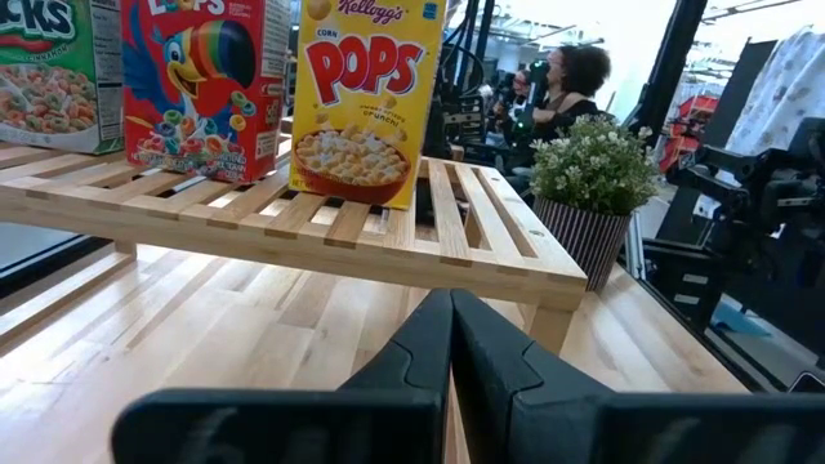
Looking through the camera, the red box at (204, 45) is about 20.9 centimetres away.
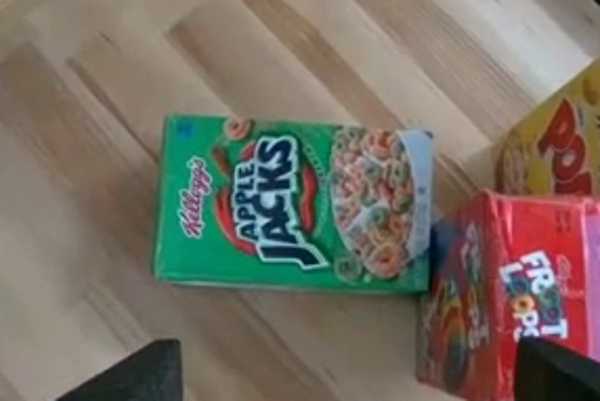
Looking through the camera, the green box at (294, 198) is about 30.0 centimetres away.
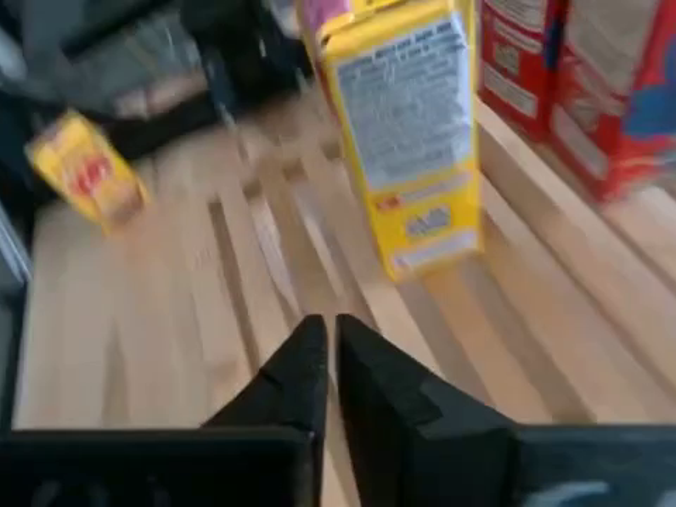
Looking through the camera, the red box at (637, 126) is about 16.0 centimetres away.
